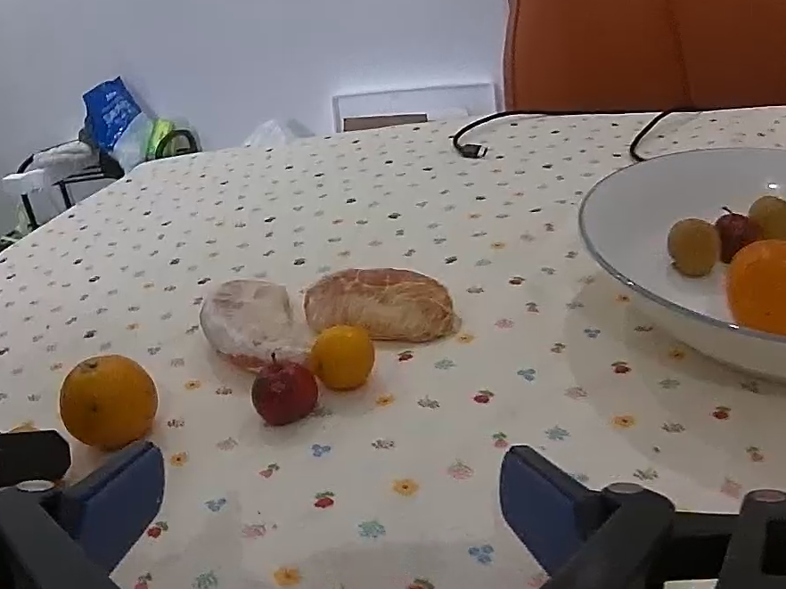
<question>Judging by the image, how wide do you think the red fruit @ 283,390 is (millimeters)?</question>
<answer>25</answer>
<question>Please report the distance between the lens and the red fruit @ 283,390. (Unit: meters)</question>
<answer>0.245</answer>
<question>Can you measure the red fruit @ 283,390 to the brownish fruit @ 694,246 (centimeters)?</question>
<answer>19.1</answer>
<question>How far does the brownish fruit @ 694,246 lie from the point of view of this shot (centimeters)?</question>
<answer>26.8</answer>
